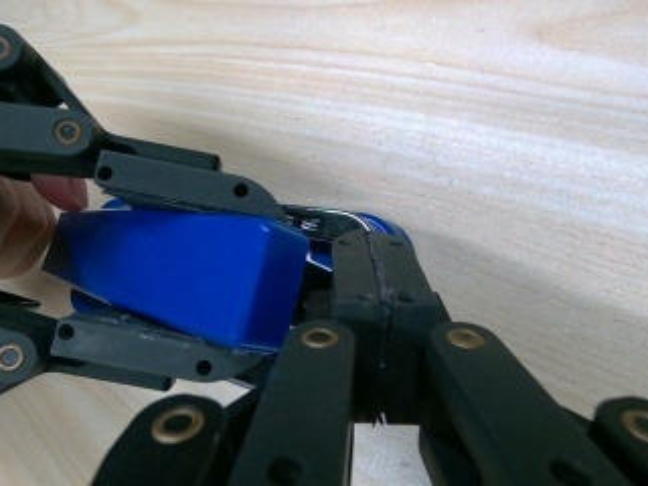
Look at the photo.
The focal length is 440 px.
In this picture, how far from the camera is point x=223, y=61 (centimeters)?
The camera is 19.2 cm from point x=223, y=61.
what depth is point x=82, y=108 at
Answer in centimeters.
Point x=82, y=108 sits about 9.5 cm away.
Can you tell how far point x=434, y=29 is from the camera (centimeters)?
Somewhere near 14.6 cm.
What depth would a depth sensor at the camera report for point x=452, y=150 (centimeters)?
Maybe 13.1 cm.
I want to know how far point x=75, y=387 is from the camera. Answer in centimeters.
17.7 cm or so.
